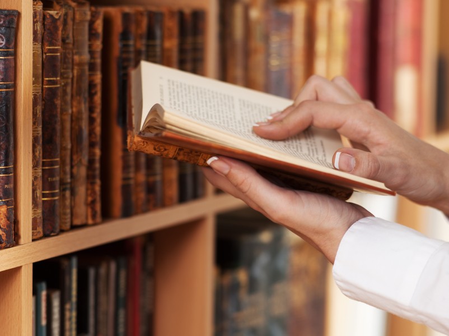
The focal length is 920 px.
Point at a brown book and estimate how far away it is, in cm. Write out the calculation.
Location: (231, 131)
Edge pixels: (130, 93), (392, 192)
Apparent size = sqrt((392 - 130)**2 + (192 - 93)**2) = 280 px
True size ~ 22.8 cm
Depth = focal length * true size / apparent size = 920 * 22.8 / 280 = 74.9 cm
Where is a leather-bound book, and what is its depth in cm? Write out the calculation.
Location: (50, 118)
Edge pixels: (50, 234), (52, 3)
Apparent size = sqrt((52 - 50)**2 + (234 - 3)**2) = 231 px
True size ~ 18.8 cm
Depth = focal length * true size / apparent size = 920 * 18.8 / 231 = 74.9 cm
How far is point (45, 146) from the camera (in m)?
0.750
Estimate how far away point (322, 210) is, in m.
0.755
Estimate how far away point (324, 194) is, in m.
0.769
